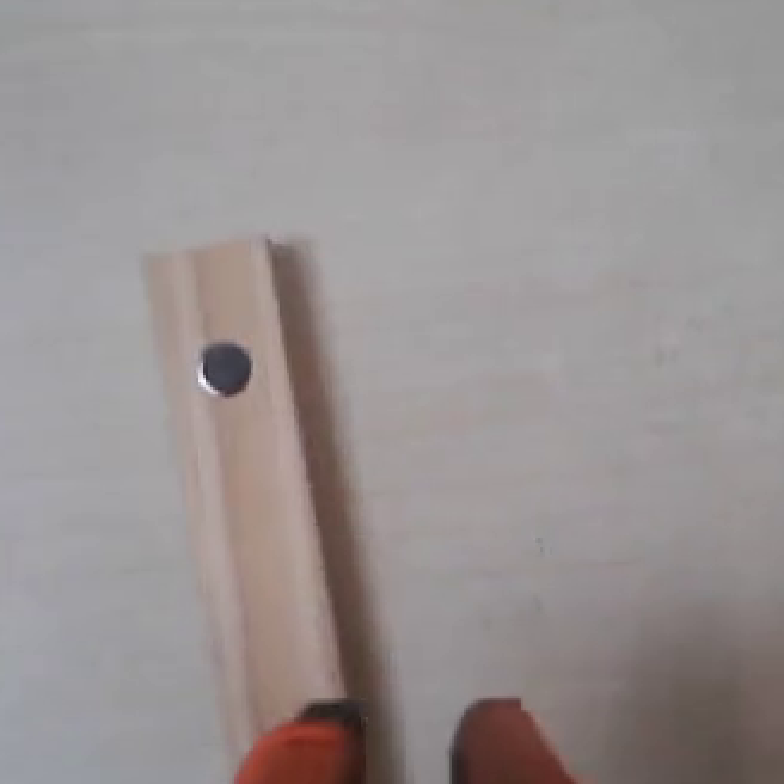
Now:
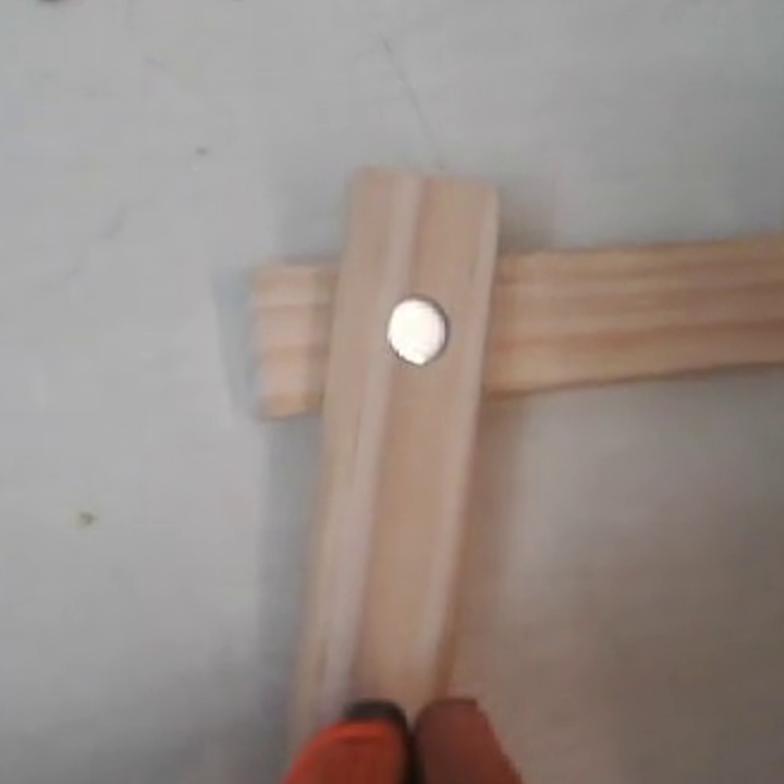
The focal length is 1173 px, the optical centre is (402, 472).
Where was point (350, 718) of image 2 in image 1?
on the gripper
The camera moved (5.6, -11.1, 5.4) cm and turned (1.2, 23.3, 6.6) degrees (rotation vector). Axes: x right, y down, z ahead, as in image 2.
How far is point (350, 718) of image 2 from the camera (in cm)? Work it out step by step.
Match in image 1: it moves with the camera, so can't triangulate
Estimated depth ≈ 11.1 cm
